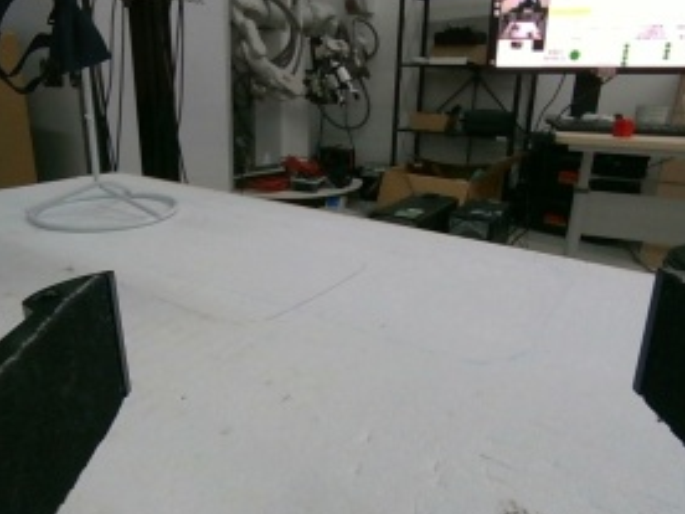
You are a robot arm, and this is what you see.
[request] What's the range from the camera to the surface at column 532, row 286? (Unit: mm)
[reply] 364 mm
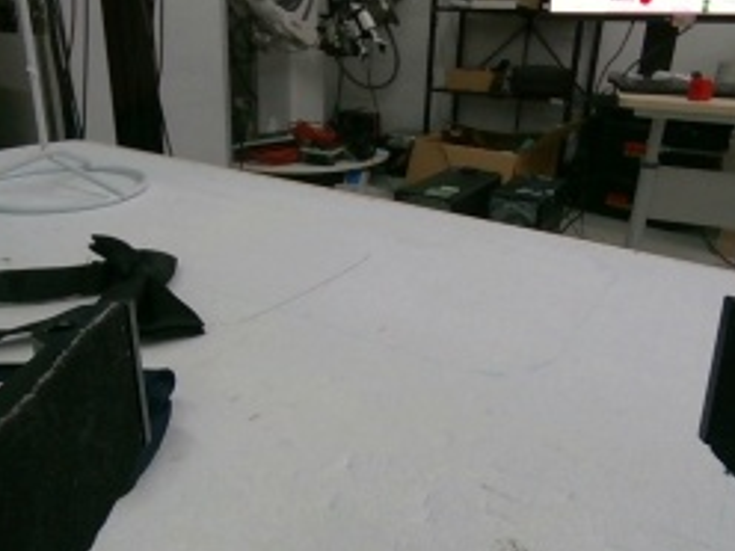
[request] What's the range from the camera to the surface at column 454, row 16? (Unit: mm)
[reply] 3258 mm
